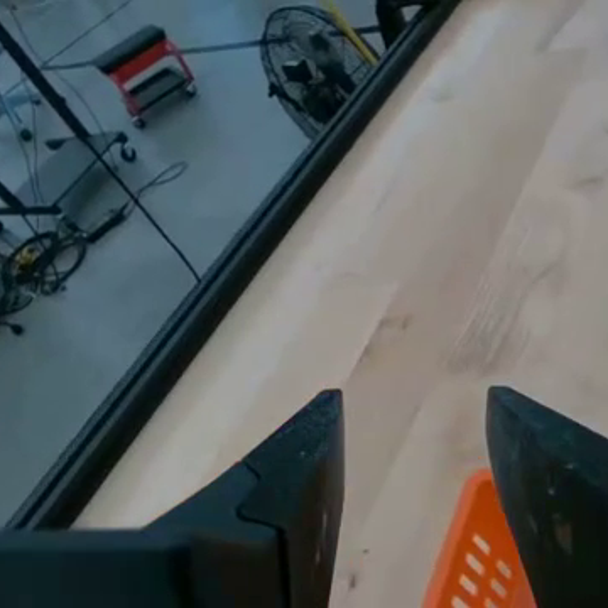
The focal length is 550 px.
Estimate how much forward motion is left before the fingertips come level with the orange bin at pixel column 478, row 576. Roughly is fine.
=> ~2 in.
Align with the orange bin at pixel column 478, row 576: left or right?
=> Right.
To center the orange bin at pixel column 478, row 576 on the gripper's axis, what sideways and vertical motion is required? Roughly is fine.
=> Right 1 in; down 4 in.
